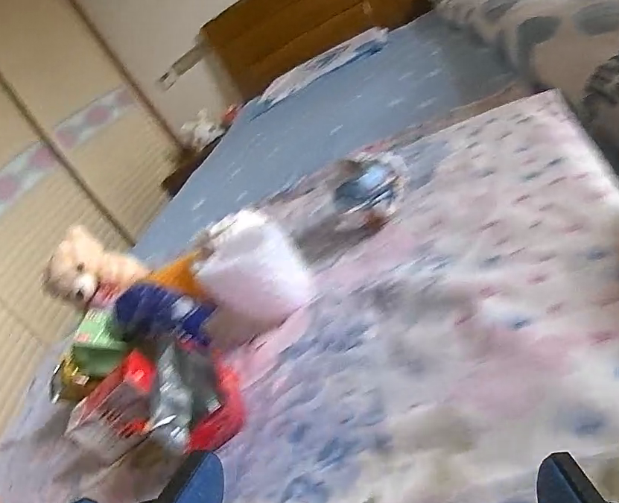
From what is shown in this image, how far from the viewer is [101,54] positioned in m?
2.470

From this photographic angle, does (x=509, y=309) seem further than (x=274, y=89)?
No

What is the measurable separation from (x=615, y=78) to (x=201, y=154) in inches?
89.02

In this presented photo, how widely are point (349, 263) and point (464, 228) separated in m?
0.088

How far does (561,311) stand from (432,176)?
207mm

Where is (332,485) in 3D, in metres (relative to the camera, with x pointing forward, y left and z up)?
(0.182, -0.008, -0.101)

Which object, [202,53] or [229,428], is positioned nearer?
[229,428]

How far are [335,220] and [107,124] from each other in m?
2.384

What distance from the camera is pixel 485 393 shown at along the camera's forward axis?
0.564 feet

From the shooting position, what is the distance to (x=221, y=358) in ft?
1.094

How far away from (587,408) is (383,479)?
0.285 feet

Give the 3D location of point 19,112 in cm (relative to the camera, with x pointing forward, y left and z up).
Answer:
(185.3, 142.9, 73.7)

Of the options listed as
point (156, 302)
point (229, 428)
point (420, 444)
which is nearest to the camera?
point (420, 444)

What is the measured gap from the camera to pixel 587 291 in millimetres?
180

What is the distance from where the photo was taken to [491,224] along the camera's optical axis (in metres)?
0.267

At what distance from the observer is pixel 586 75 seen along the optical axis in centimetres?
40.7

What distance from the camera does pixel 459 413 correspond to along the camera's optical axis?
0.172 metres

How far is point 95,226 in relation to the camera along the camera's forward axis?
2.077 m

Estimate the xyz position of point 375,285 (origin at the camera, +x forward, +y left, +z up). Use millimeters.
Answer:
(287, -41, -21)

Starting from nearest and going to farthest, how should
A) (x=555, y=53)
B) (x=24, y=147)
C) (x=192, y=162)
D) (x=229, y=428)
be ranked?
(x=229, y=428), (x=555, y=53), (x=24, y=147), (x=192, y=162)

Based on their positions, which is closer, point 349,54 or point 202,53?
point 349,54

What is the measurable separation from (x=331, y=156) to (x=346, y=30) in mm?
1627

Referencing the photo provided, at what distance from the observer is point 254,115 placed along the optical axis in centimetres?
206.2
